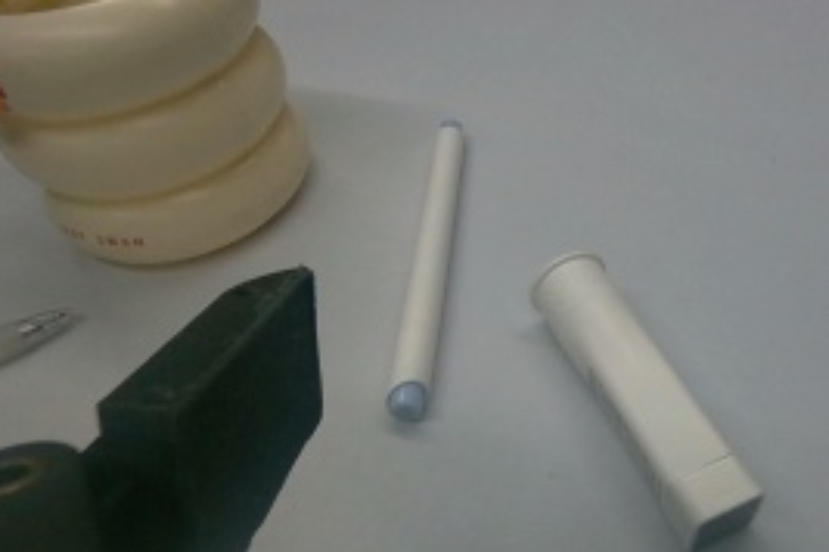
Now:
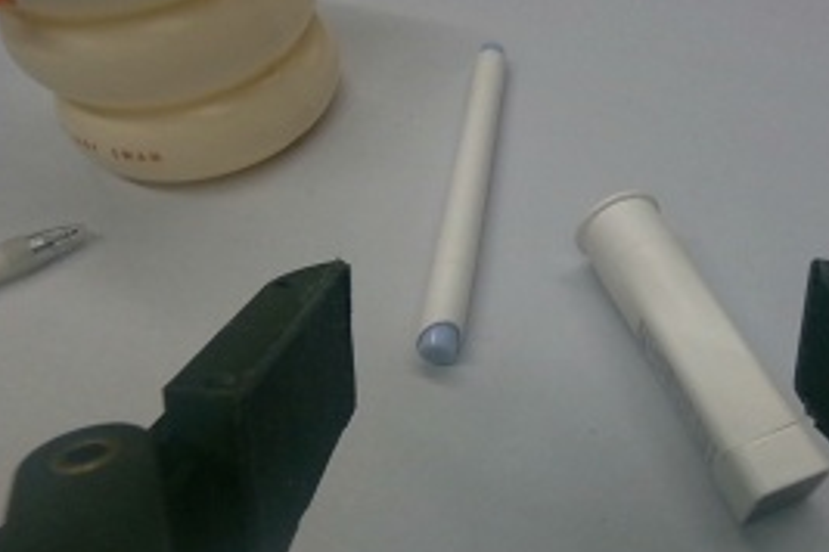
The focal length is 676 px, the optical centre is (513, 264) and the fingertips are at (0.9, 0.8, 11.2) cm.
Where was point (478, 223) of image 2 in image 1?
[441, 288]
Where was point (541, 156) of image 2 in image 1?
[499, 222]
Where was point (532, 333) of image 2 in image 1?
[494, 387]
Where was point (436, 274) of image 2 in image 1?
[403, 337]
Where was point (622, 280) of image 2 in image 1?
[572, 333]
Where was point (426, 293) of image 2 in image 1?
[395, 354]
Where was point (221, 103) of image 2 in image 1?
[200, 189]
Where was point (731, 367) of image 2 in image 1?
[671, 407]
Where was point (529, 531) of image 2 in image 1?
out of view
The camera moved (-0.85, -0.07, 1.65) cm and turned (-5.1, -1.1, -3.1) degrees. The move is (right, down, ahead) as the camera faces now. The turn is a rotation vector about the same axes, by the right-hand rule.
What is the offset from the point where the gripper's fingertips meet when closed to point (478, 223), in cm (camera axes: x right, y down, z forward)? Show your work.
Match in image 1: (441, 288)
Lens distortion: small
With the camera's turn undone = (441, 288) rotated by (5.1, 1.1, 3.1) degrees = (454, 224)
Parallax in x = 454 - 478 = -24 px
Pixels from centre = 454 - 513 = -59 px
Depth = (focal length × move right - pixels from centre × move ahead) / parallax = (676 × (-0.85) - (-59) × 1.65) / (-24) = (-574.6 - (-97.35)) / (-24) = -477.25 / (-24) = 19.9 cm
Right of the camera = (x - centre x) × depth / focal length = (478 - 513) × 19.9 / 676 = -1.0 cm
Down from the camera = (y - centre y) × depth / focal length = (223 - 264) × 19.9 / 676 = -1.2 cm
From the fingertips = (right, down, depth) - fingertips = (-1.0, -1.2, 19.9) - (0.9, 0.8, 11.2) = (-1.9, -2.0, 8.7) cm
Would the fingertips close on that exact spot? no
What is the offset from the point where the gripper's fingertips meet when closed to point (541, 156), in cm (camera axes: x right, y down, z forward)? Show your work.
Match in image 1: (499, 222)
Lens distortion: small
With the camera's turn undone = (499, 222) rotated by (5.1, 1.1, 3.1) degrees = (516, 161)
Parallax in x = 516 - 541 = -25 px
Pixels from centre = 516 - 513 = 3 px
Depth = (focal length × move right - pixels from centre × move ahead) / parallax = (676 × (-0.85) - 3 × 1.65) / (-25) = (-574.6 - 4.95) / (-25) = -579.55 / (-25) = 23.2 cm
Right of the camera = (x - centre x) × depth / focal length = (541 - 513) × 23.2 / 676 = 1.0 cm
Down from the camera = (y - centre y) × depth / focal length = (156 - 264) × 23.2 / 676 = -3.7 cm
From the fingertips = (right, down, depth) - fingertips = (1.0, -3.7, 23.2) - (0.9, 0.8, 11.2) = (0.1, -4.5, 12.0) cm
Would the fingertips close on that exact spot? no
